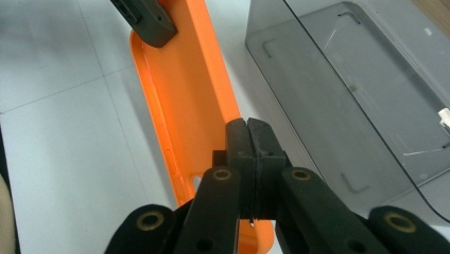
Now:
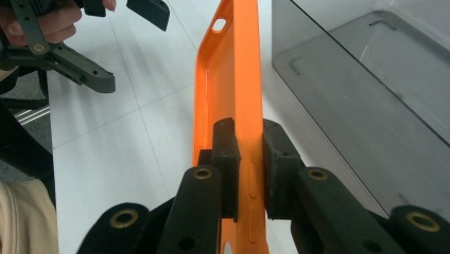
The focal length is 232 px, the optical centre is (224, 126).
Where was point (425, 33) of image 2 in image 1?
[382, 31]
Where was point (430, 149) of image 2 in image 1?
[371, 143]
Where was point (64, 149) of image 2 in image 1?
[15, 115]
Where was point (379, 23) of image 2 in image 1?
[346, 15]
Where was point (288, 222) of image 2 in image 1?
hidden
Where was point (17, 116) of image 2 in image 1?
out of view
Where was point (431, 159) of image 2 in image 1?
[370, 150]
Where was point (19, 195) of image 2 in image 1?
out of view
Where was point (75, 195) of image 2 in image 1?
[33, 165]
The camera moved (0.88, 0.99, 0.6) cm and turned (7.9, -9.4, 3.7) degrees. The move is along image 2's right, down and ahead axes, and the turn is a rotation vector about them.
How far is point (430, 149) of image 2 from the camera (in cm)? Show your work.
Match in image 1: (371, 143)
Lens distortion: small
Without the rotation = (371, 143) rotated by (-7.9, 9.4, -3.7) degrees = (437, 168)
Shift in y = 168 − 149 = 19 px
Pixels from centre = 168 − 126 = 42 px
Depth = (focal length × move down − pixels from centre × move ahead) / shift = (232 × 0.99 − 42 × 0.6) / 19 = (229.68 − 25.2) / 19 = 204.48 / 19 = 10.8 cm
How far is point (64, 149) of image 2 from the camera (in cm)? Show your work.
Match in image 1: (15, 115)
Lens distortion: small
Without the rotation = (15, 115) rotated by (-7.9, 9.4, -3.7) degrees = (75, 157)
Shift in x = 75 − 64 = 11 px
Pixels from centre = 75 − 224 = -149 px
Depth = (focal length × move right − pixels from centre × move ahead) / shift = (232 × 0.88 − (-149) × 0.6) / 11 = (204.16 − (-89.4)) / 11 = 293.56 / 11 = 26.7 cm
